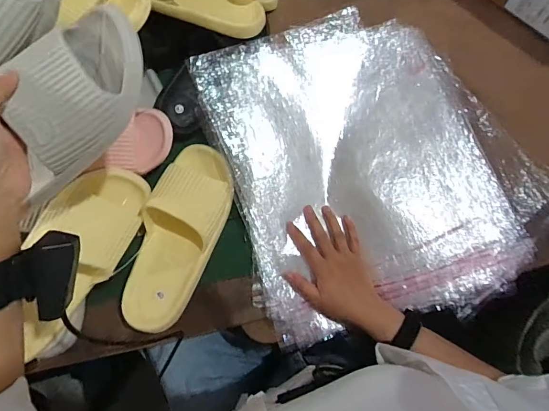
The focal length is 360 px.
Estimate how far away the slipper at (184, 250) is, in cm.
51.2
